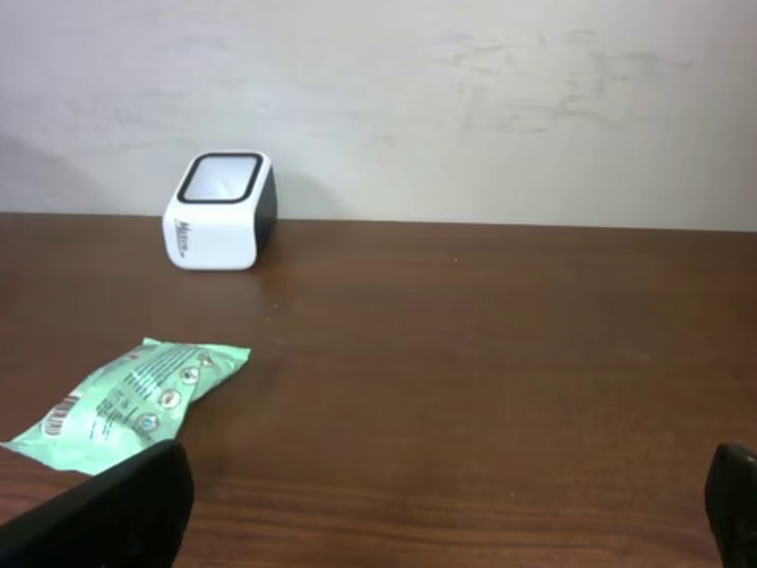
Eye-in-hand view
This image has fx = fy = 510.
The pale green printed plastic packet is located 24.5 centimeters from the end effector's fingertips.
